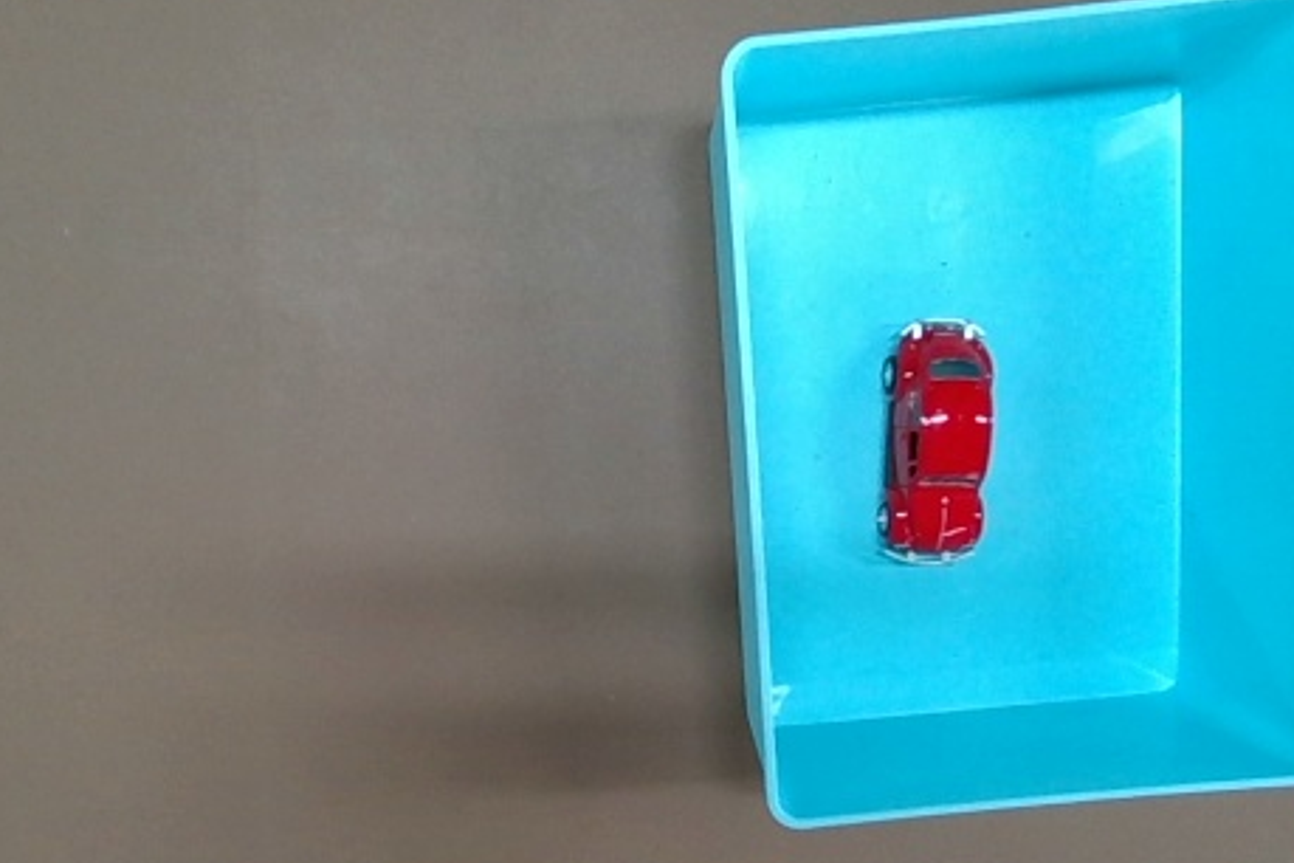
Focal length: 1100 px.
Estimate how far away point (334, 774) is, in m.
0.568
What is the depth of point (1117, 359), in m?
0.525
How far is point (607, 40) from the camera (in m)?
0.505
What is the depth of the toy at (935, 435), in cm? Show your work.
True span ≈ 11.3 cm
Edge pixels: (931, 560), (940, 321)
Span in pixels = √((940 - 931)² + (560 - 321)²) = 239 px
Distance = focal length × true span / span in pixels = 1100 × 11.3 / 239 = 52.0 cm
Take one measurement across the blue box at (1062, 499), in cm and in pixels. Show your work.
True span ≈ 31.7 cm
Edge pixels: (1031, 11), (1082, 799)
Span in pixels = √((1082 - 1031)² + (799 - 11)²) = 790 px
